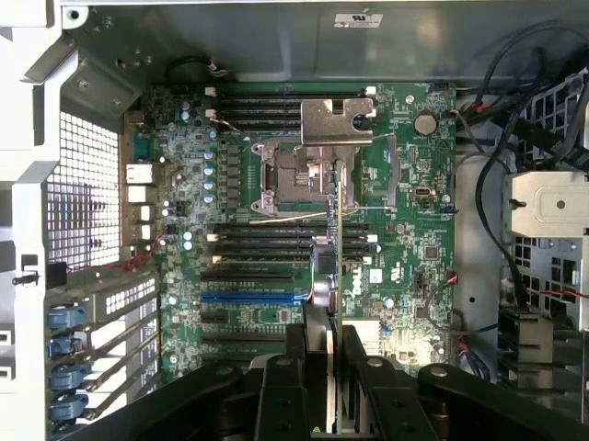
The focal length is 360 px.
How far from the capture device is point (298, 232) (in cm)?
34.4

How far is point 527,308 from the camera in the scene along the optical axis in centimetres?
30.3

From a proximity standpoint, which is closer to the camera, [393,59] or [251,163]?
[393,59]

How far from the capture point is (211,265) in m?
0.35

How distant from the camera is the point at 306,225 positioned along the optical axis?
344 millimetres

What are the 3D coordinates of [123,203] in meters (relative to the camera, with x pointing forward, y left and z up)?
(0.319, 0.150, 0.019)

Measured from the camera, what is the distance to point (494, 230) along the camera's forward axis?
0.35m

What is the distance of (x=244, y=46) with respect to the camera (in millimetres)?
276

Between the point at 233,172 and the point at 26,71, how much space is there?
0.17 metres

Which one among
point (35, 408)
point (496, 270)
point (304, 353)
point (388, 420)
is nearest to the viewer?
point (388, 420)

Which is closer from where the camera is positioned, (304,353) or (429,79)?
(304,353)

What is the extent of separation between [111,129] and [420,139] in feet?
0.90

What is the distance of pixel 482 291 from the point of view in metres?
0.35

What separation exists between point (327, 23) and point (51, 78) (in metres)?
0.17

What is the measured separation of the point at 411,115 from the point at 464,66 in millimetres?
58

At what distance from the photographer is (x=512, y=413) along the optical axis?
80 millimetres

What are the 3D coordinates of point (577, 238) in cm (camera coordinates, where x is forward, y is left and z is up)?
(26.2, -20.7, -1.0)

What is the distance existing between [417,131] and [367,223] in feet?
0.32

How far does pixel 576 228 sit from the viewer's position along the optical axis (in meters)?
0.26

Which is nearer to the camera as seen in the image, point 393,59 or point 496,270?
point 393,59

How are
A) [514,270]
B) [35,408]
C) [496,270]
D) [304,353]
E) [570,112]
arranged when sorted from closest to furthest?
[304,353], [35,408], [570,112], [514,270], [496,270]

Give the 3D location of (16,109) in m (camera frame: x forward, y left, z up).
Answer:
(0.376, 0.292, 0.121)

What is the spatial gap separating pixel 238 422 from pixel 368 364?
0.133ft
